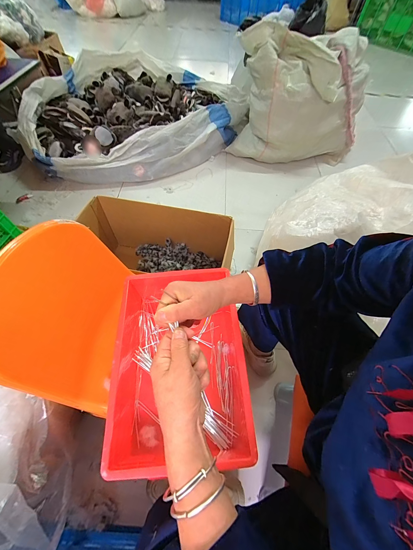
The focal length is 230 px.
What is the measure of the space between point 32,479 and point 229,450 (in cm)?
37.4

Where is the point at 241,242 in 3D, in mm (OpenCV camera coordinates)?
(175, -158, 1138)

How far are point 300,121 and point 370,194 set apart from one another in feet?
1.944

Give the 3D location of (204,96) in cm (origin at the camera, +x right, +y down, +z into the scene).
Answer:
(-1.0, -115.1, 149.4)

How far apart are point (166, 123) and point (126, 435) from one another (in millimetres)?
1361

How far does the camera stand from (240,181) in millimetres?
1349

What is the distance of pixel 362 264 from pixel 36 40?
7.751ft

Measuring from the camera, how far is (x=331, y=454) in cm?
32.4

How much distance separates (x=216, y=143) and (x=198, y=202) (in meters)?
0.399

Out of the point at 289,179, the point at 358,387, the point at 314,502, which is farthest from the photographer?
the point at 289,179

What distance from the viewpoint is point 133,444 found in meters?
0.439

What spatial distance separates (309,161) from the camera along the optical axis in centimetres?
145.1

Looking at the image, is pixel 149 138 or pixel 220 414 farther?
pixel 149 138

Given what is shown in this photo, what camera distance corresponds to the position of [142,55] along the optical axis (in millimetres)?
1523

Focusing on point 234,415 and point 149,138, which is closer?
point 234,415

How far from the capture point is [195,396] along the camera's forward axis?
265 millimetres

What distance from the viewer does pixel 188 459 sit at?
24.3 centimetres

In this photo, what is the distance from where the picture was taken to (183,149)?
1284mm

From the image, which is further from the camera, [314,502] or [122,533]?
[122,533]

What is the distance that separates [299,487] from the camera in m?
0.389

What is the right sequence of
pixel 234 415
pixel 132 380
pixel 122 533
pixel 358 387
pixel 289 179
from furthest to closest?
pixel 289 179 → pixel 122 533 → pixel 132 380 → pixel 234 415 → pixel 358 387

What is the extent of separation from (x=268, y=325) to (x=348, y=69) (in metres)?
1.347

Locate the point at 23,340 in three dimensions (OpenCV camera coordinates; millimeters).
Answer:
(-284, 102, 360)
